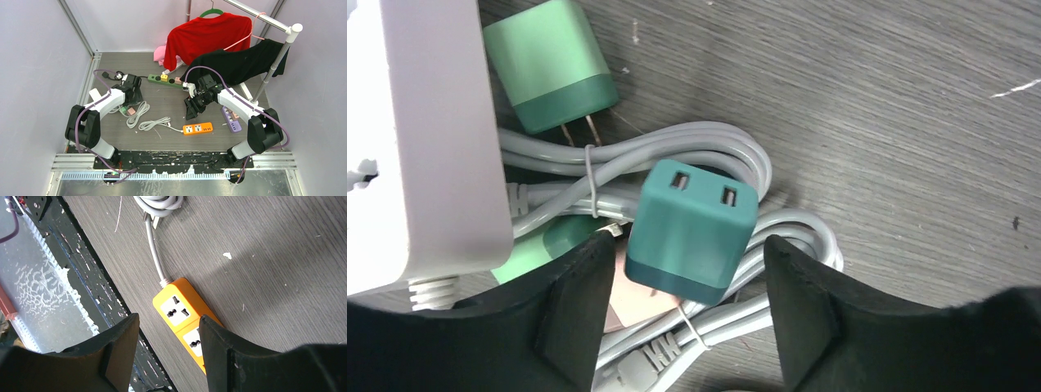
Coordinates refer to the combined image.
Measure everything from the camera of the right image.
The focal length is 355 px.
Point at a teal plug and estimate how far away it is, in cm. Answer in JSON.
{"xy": [690, 230], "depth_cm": 12.5}
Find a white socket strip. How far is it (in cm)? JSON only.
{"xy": [428, 139], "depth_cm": 9.7}
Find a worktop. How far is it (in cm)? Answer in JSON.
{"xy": [880, 123], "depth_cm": 17.6}
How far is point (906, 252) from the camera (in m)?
0.20
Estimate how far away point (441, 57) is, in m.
0.11
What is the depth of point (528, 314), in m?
0.07
